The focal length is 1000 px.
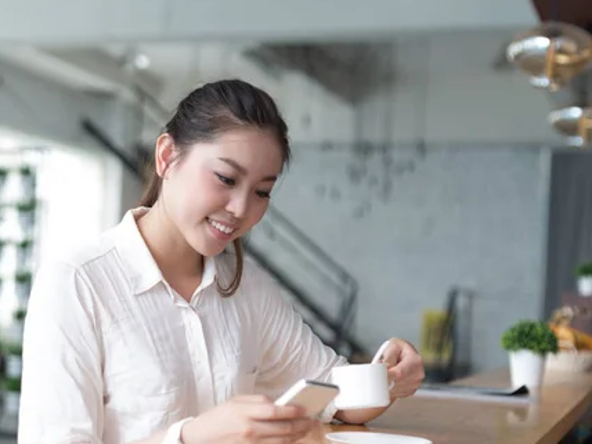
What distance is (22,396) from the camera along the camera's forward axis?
5.39 ft

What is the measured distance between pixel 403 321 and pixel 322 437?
11247 millimetres

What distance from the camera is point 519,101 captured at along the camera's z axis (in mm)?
12027

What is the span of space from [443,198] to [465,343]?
6.08 ft

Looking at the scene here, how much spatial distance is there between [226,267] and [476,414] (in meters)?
0.75

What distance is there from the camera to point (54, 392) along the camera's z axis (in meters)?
1.63

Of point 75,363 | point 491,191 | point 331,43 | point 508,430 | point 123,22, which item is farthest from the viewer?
point 491,191

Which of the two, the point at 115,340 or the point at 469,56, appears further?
the point at 469,56

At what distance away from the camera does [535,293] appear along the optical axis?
12.3 meters

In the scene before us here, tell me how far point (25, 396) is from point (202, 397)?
1.20 feet

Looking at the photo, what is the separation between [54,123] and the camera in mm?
12042

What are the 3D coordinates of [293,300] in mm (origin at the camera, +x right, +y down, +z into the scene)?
(-28, 1049, 13342)

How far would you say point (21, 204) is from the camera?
869 centimetres

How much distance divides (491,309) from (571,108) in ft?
21.1

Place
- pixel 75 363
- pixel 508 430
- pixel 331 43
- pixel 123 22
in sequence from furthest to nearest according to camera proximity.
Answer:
pixel 331 43 → pixel 123 22 → pixel 508 430 → pixel 75 363

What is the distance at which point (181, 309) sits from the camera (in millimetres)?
1900

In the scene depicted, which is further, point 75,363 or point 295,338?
point 295,338

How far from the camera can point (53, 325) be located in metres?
1.68

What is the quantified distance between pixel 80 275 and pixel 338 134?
1146 cm

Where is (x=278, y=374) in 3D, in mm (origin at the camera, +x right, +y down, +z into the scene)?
(-38, 337, 2215)

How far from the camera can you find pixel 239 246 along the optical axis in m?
2.10

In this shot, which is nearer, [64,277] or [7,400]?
[64,277]

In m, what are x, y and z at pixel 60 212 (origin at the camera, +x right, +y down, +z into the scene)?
(-3.00, -0.12, 12.69)
